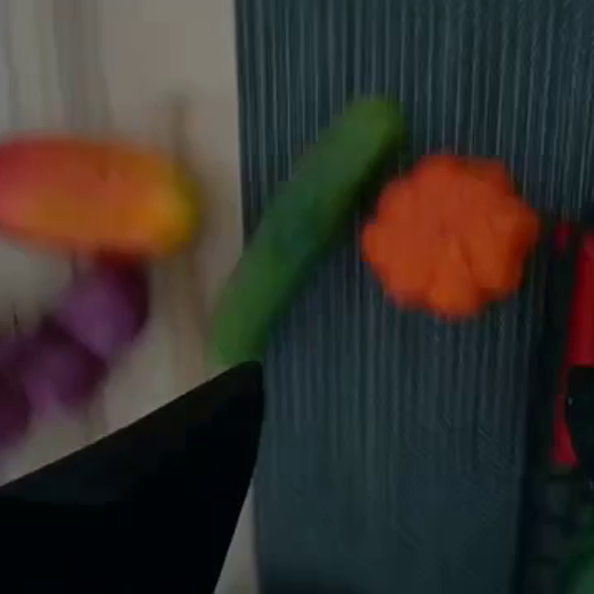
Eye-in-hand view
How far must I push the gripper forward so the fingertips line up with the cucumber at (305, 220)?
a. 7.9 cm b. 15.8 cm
b.

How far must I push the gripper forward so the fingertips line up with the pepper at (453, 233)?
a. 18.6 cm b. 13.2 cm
b.

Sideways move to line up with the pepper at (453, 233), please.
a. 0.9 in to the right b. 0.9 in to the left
a.

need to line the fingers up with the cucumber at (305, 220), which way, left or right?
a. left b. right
a.

